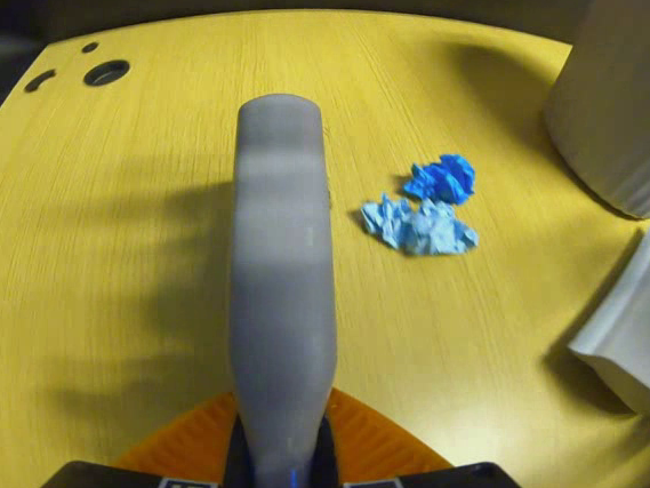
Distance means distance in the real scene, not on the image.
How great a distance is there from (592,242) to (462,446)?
0.203 meters

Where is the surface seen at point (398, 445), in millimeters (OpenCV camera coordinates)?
(24, 70, 95)

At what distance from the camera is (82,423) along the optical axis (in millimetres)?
147

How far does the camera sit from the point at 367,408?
0.395ft

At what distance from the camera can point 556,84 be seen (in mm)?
277

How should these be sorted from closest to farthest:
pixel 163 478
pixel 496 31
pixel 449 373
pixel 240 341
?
pixel 163 478
pixel 240 341
pixel 449 373
pixel 496 31

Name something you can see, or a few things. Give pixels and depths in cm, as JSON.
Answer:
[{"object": "grey broom", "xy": [279, 264], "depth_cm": 11.0}, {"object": "yellow wooden desktop", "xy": [67, 288], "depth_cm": 18.5}]

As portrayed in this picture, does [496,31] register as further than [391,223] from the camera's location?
Yes

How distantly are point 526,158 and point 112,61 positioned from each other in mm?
432

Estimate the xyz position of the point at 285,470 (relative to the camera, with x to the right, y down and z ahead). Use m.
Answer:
(-0.010, 0.078, 0.090)

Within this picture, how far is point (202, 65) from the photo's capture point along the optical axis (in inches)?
11.80

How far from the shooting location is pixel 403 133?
273mm

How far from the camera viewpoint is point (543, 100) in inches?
13.12

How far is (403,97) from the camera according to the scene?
29.8 centimetres

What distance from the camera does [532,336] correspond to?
0.202 m

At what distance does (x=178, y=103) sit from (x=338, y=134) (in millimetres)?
140

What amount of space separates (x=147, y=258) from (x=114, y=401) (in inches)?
3.91

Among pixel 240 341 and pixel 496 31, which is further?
pixel 496 31
